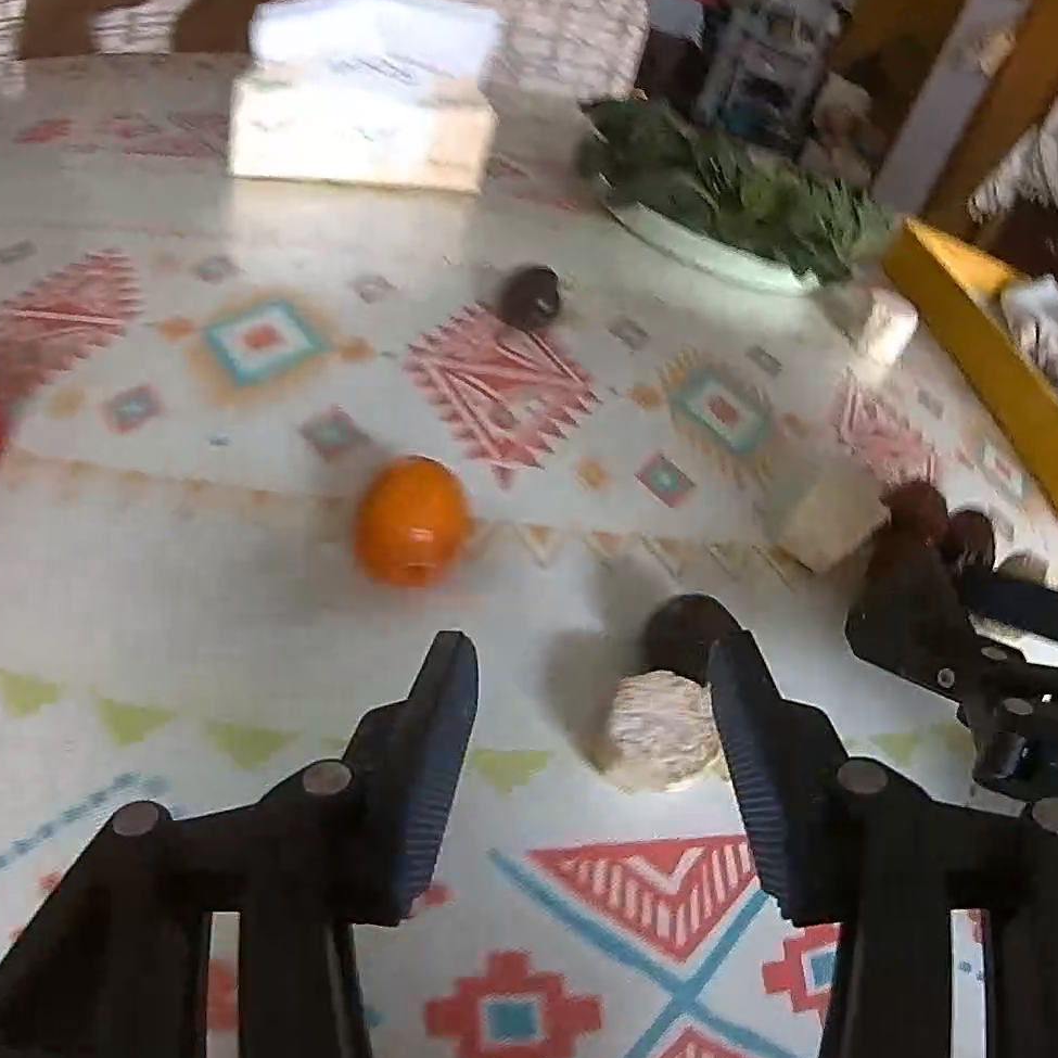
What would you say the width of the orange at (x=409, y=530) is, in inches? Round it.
1 in wide.
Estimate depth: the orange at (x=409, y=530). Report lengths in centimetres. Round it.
That's 15 cm.
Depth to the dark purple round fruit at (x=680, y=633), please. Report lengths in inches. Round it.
That's 6 in.
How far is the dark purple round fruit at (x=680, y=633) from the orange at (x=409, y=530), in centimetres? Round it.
Roughly 7 cm.
